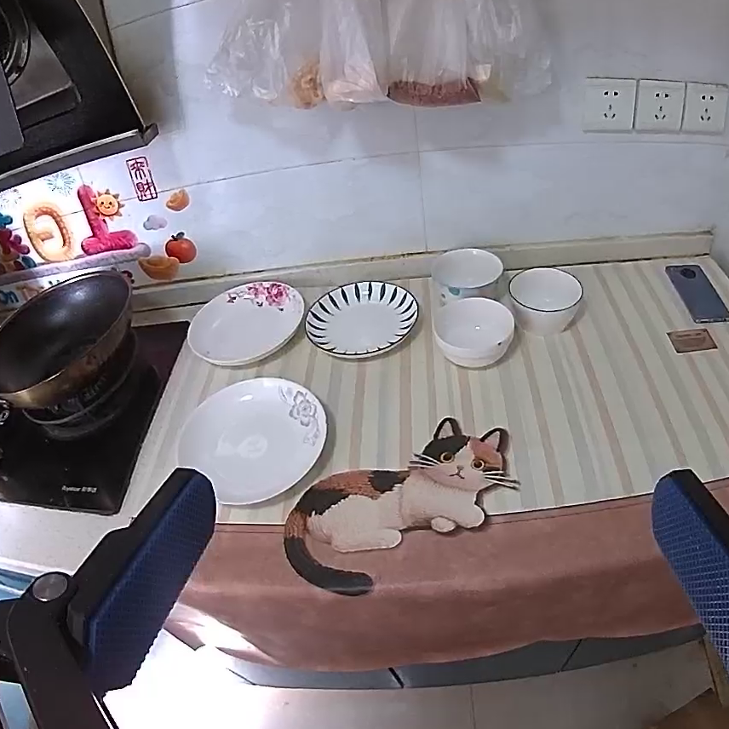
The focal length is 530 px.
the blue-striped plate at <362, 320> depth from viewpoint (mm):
890
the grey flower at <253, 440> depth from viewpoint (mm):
697
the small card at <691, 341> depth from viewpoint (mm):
778
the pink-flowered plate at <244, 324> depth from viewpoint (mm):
907
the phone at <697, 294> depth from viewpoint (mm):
861
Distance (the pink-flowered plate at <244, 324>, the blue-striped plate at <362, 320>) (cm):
21.8
